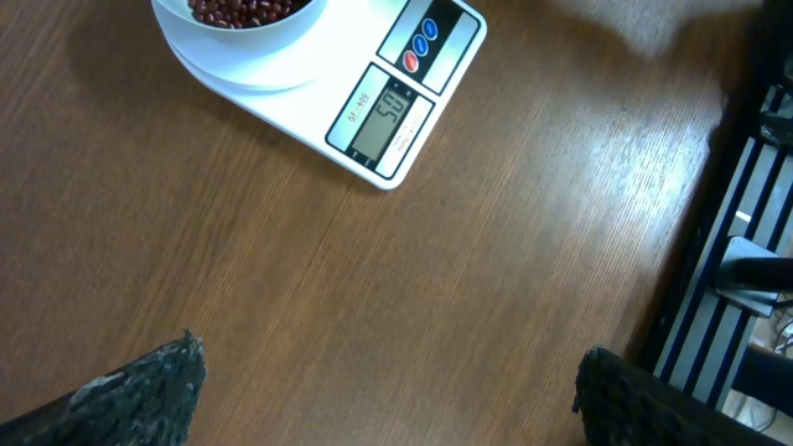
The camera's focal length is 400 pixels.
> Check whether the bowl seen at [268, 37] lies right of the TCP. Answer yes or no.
No.
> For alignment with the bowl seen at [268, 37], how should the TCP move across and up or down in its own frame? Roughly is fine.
8 cm to the left / 7 cm up.
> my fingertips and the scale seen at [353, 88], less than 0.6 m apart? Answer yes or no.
Yes.
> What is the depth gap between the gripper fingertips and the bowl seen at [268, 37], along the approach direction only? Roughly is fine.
~19 cm.
